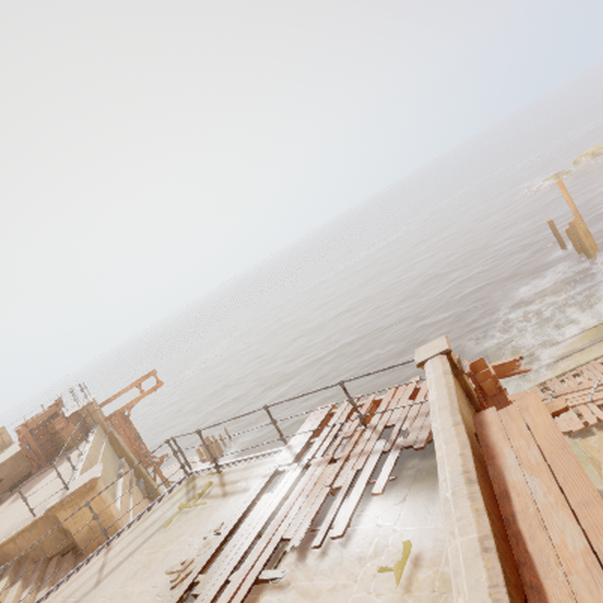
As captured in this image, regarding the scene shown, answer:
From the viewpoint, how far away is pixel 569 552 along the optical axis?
3454 millimetres

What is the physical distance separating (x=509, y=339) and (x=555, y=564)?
2505 centimetres

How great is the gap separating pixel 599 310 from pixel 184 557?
22314mm

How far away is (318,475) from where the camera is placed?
27.3 feet

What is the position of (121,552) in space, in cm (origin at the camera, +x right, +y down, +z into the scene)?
(-361, 492, 1037)

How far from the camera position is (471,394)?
7.11 metres

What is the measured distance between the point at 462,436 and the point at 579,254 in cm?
3111

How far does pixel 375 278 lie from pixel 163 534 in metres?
63.2

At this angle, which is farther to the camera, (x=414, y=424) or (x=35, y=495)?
(x=35, y=495)

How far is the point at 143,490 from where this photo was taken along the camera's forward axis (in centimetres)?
2467

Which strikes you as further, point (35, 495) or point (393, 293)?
point (393, 293)

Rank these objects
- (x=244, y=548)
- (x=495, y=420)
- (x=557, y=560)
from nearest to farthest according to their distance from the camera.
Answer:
(x=557, y=560), (x=495, y=420), (x=244, y=548)

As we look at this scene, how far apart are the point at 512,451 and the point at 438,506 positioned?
1.86m

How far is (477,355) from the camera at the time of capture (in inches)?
1134

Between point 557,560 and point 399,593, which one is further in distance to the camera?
point 399,593

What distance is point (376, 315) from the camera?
167 feet

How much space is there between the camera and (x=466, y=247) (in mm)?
56399

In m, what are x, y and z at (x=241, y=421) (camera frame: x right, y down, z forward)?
(-5.19, 10.05, 43.26)

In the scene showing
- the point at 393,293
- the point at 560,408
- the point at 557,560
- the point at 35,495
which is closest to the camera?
the point at 557,560

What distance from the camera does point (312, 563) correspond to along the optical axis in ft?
21.6

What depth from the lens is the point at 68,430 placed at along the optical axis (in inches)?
912

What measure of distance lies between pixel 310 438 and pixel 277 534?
265cm

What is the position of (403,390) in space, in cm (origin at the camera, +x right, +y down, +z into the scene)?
(194, 161, 943)
